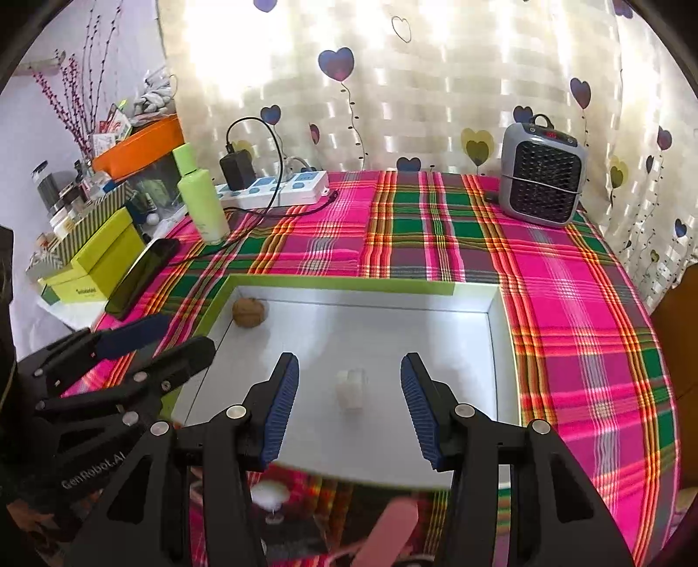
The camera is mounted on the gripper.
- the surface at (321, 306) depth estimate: 0.243 m
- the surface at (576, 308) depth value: 0.196 m
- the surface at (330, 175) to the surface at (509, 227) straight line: 0.318 m
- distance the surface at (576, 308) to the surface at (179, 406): 0.372 m
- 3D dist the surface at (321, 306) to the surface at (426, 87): 0.408 m
